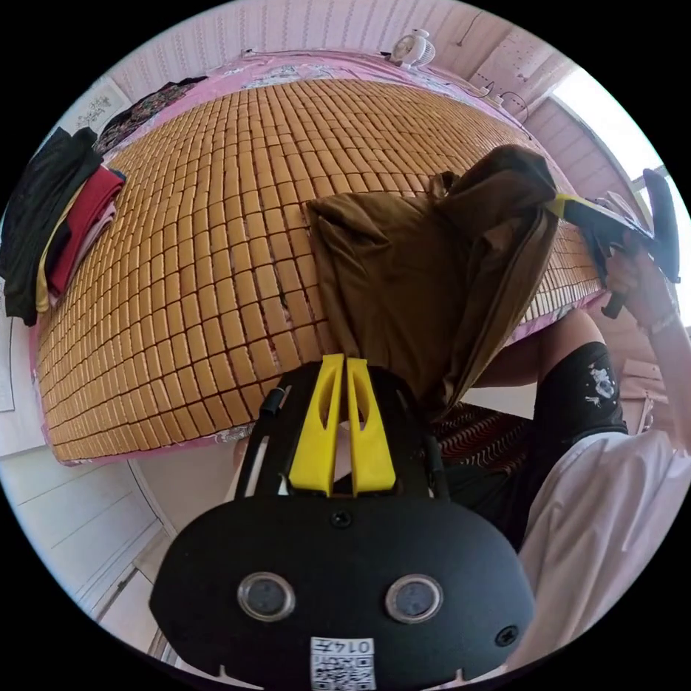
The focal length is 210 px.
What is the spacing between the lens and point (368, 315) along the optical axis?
268 mm

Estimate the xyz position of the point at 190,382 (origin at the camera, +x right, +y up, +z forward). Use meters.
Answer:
(-0.210, -0.047, 0.232)

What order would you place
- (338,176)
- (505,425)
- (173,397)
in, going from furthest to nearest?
1. (505,425)
2. (338,176)
3. (173,397)

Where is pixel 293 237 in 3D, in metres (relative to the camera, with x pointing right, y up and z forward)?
(-0.074, 0.153, 0.269)

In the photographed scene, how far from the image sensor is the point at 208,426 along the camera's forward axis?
23.5cm

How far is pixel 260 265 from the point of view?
0.849 feet

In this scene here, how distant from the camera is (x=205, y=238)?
251mm

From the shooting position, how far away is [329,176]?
0.287m

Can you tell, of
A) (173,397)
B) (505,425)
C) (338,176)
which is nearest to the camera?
(173,397)

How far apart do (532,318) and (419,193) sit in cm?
32.9

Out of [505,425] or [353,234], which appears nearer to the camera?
[353,234]

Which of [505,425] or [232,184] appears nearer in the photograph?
[232,184]

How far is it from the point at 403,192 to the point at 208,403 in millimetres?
450

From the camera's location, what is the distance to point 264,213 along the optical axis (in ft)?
0.875

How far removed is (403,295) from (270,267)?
185mm

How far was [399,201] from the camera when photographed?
292 mm

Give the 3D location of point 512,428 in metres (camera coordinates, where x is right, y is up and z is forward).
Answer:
(0.437, -0.211, 0.411)

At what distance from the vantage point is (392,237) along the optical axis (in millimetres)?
285

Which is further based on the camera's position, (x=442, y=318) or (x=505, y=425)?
(x=505, y=425)

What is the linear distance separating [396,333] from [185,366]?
0.292 metres

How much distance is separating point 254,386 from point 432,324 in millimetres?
252

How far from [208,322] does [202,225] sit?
16.4cm

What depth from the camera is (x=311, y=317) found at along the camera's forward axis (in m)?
0.260
